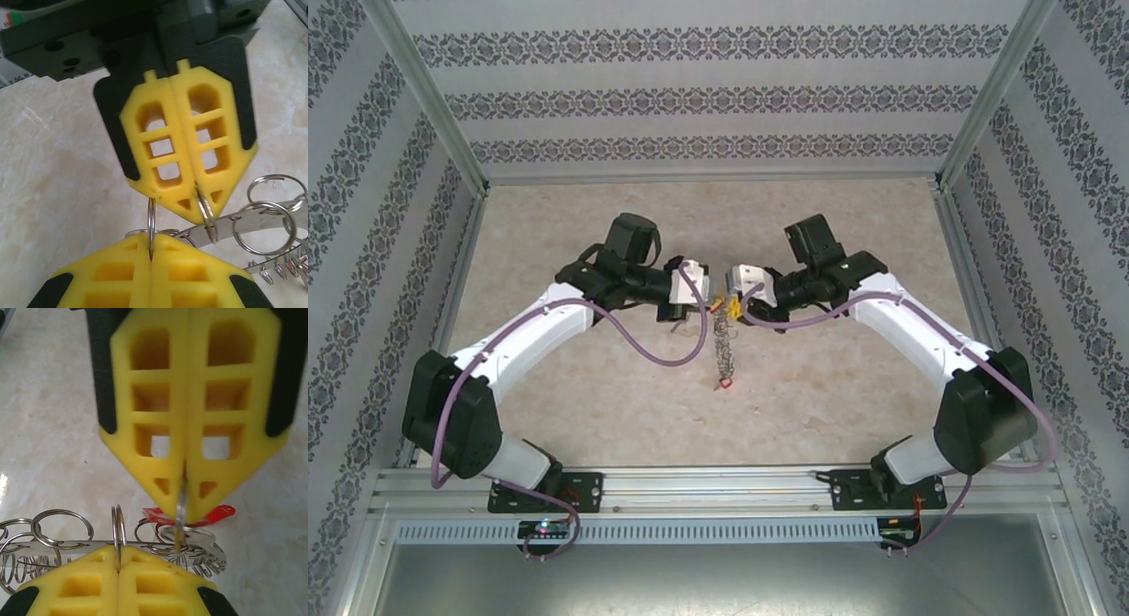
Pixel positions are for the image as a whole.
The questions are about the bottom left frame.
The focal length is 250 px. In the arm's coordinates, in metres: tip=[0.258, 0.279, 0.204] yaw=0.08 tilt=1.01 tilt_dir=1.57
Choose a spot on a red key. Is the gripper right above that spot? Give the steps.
Red key: pixel (222, 513)
Going straight down, the gripper lands at: (94, 597)
Error right in the picture ≈ 0.151 m
Error up in the picture ≈ 0.090 m
Picture right, in the arm's axes = (cos(yaw), sin(yaw)) = (cos(0.08), sin(0.08)) = (0.997, 0.080)
Picture up, in the arm's axes = (-sin(yaw), cos(yaw)) = (-0.080, 0.997)
Move = error right * picture right + error up * picture up = 0.151 * (0.997, 0.080) + 0.090 * (-0.080, 0.997) = (0.143, 0.102) m
Goal = tip + move = (0.258, 0.279) + (0.143, 0.102) = (0.401, 0.381) m
Distance to move = sqrt(0.143^2 + 0.102^2) = 0.176 m
Lined up (within 0.02 m)? 0.176 >= 0.02, so no
